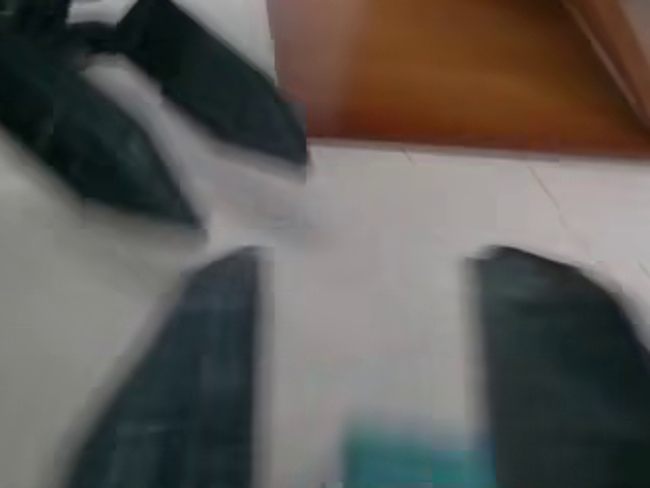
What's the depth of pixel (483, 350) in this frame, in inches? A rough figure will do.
about 3in

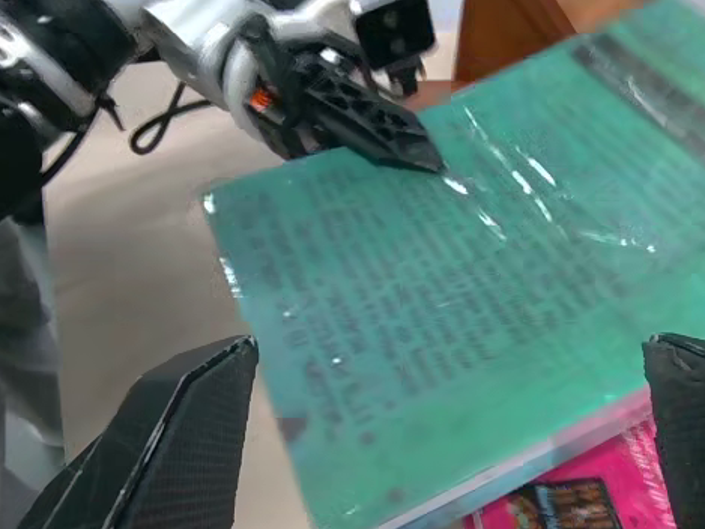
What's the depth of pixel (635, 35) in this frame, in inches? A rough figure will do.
about 12in

